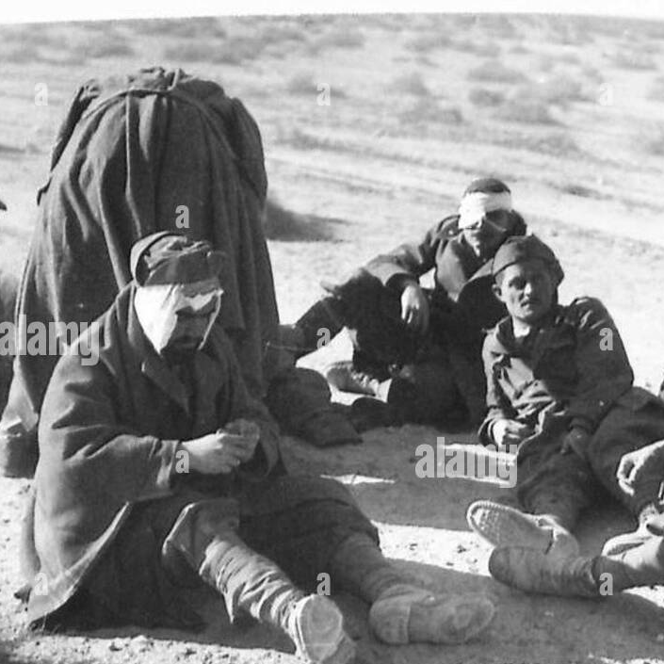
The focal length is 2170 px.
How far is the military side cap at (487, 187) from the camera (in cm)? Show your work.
Edges: (463, 194), (511, 192)
Physical span ≈ 23.8 cm
Apparent span = √((511 - 463)² + (194 - 192)²) = 48 px
Depth = focal length · physical span / apparent span = 2170 · 23.8 / 48 = 1076.0 cm
